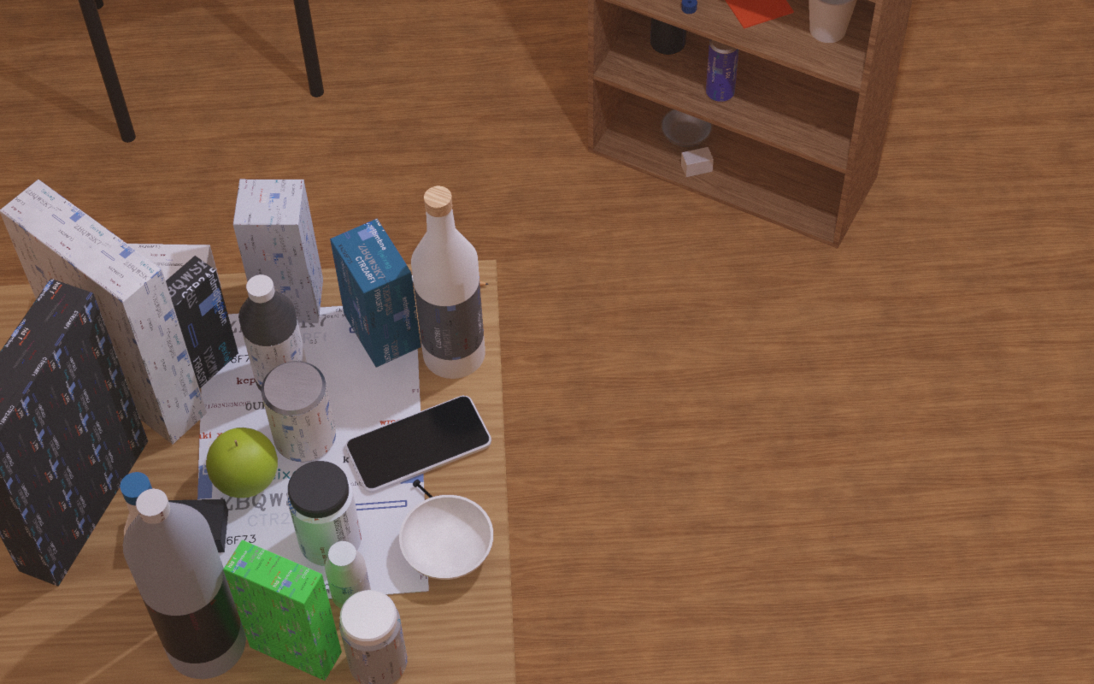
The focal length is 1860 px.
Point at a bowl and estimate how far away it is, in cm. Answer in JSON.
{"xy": [446, 537], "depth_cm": 211.5}
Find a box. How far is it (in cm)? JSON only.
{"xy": [61, 431], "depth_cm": 198.4}
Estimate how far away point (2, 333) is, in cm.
229.5
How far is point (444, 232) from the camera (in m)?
2.05
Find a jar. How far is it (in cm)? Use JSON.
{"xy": [373, 638], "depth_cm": 192.3}
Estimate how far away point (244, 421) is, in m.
2.21
